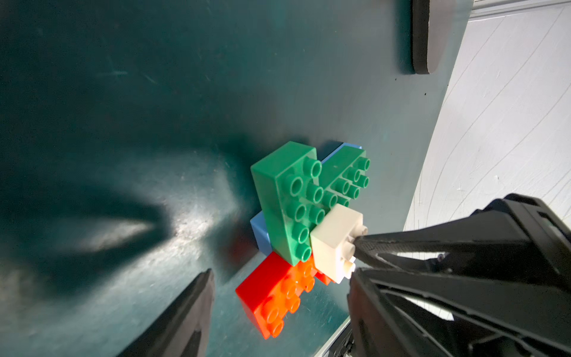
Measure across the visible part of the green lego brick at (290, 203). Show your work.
Physical size ~ 3.5 cm
Endpoints: (262, 211), (322, 195)
Size in pixels = sqrt((322 - 262)**2 + (211 - 195)**2) = 62 px
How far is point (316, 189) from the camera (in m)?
0.11
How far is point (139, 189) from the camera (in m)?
0.09
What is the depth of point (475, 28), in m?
0.53
